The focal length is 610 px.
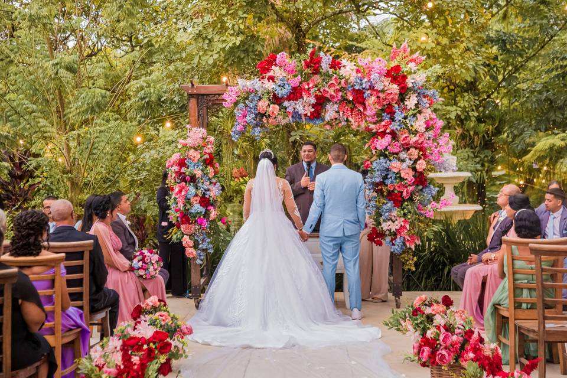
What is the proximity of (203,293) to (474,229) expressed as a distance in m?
4.22

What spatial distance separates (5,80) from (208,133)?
3.72 m

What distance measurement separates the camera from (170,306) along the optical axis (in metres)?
7.84

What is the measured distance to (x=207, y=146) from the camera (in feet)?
24.6

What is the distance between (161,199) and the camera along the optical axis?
324 inches

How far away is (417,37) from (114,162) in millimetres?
5625

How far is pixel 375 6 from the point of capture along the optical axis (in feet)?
37.0

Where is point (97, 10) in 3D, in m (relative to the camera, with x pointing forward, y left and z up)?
(11.17, 3.41, 3.26)

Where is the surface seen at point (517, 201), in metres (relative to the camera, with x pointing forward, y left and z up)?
(5.48, -2.10, -0.11)

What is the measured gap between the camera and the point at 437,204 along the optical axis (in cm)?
748

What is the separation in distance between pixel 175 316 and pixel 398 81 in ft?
13.2

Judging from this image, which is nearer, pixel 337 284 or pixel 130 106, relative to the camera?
pixel 337 284

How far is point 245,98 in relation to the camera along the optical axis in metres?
7.57

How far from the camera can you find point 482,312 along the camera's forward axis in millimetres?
6117

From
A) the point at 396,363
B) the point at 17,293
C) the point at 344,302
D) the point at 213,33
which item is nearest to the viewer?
the point at 17,293

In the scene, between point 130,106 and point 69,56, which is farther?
point 130,106

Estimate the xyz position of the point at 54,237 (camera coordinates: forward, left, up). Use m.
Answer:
(4.83, 1.82, -0.38)

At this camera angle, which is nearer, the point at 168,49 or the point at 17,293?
the point at 17,293

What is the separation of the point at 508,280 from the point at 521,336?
1.48 ft

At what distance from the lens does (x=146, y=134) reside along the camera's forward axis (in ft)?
40.0

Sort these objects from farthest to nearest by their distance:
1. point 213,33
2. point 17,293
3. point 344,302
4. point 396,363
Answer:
point 213,33, point 344,302, point 396,363, point 17,293

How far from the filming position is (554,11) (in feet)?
43.7

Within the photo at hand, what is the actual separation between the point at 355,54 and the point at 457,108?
249 cm
